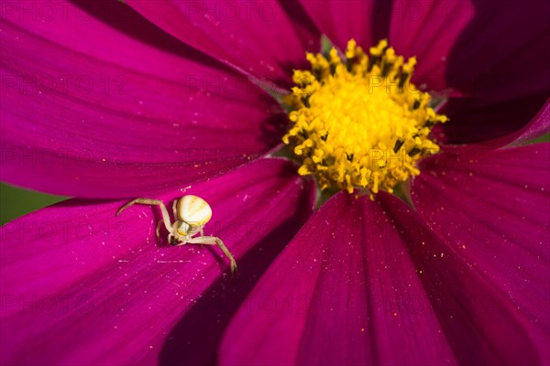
the surface at 382,264 distance from the goldenrod crab spider located at 186,222: 1.8 cm
the surface at 308,33 distance from the surface at 88,64: 2.4 cm
depth reading for the goldenrod crab spider located at 186,222: 9.6 cm
